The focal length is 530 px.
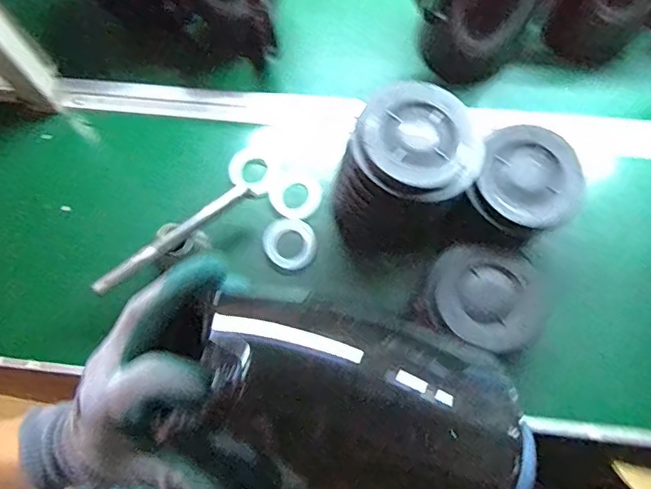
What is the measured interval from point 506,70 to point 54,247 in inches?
26.02

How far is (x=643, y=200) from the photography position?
2.058 ft

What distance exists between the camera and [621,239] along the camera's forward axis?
0.637 m

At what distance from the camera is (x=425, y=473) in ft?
1.016

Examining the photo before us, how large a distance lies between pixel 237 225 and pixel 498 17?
0.385m

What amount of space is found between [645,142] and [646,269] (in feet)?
0.478

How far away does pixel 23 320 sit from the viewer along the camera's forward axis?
754 millimetres

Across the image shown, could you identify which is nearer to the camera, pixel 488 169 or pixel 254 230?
pixel 488 169

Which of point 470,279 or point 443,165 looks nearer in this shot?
point 443,165

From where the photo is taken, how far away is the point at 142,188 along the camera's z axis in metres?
0.745

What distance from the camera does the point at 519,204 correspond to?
0.556 metres

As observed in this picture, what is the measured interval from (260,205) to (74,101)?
0.289 m

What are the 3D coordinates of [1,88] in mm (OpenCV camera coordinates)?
(-426, -204, 672)

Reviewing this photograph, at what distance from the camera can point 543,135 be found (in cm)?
57.4

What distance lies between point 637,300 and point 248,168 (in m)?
0.480

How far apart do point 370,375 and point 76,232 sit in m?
0.587

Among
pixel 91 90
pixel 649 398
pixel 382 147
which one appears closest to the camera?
pixel 382 147

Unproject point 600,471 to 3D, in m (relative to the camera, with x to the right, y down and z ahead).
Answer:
(0.337, 0.280, 0.676)

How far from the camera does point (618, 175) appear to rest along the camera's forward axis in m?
0.630

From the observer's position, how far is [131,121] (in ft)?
2.316

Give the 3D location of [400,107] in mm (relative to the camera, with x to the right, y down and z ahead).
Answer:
(71, -131, 511)

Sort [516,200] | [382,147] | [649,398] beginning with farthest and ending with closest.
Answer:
[649,398] > [516,200] > [382,147]
